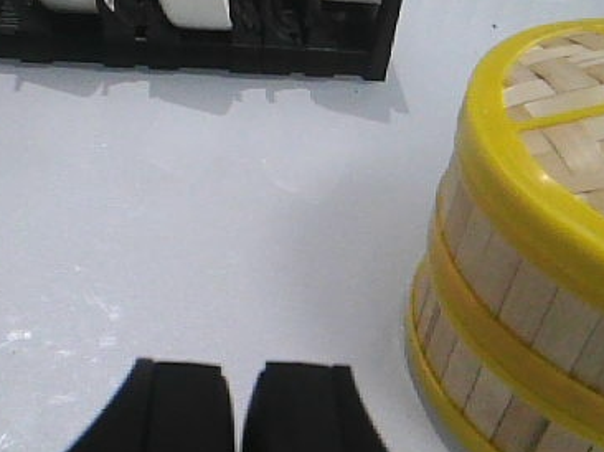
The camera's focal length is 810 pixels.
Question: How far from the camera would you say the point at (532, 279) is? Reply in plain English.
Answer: About 0.318 m.

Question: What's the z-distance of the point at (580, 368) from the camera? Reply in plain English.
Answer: 0.319 m.

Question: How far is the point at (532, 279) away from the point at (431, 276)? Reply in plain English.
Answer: Around 0.085 m.

